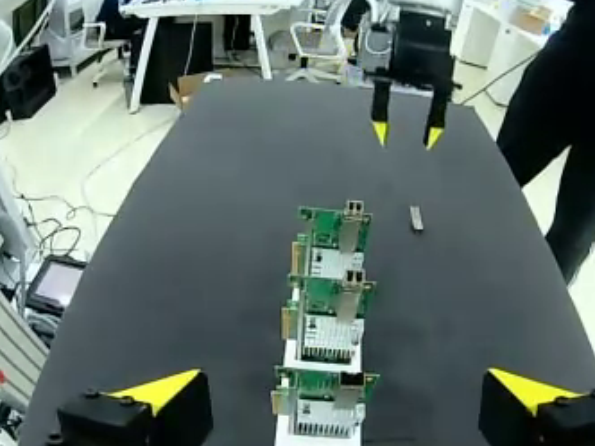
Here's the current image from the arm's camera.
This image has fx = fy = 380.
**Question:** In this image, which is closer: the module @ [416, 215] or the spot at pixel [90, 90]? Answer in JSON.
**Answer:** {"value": "module @ [416, 215]"}

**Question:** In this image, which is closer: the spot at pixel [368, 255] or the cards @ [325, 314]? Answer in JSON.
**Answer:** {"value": "cards @ [325, 314]"}

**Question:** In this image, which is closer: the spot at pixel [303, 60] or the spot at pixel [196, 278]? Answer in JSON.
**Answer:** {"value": "spot at pixel [196, 278]"}

